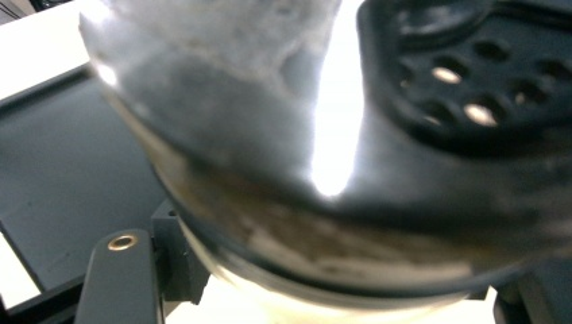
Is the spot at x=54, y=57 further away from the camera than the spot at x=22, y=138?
Yes.
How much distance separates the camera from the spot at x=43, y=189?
20.0 cm.
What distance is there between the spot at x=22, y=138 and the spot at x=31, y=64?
9.1 cm.
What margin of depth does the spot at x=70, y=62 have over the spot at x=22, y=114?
3.7 cm.
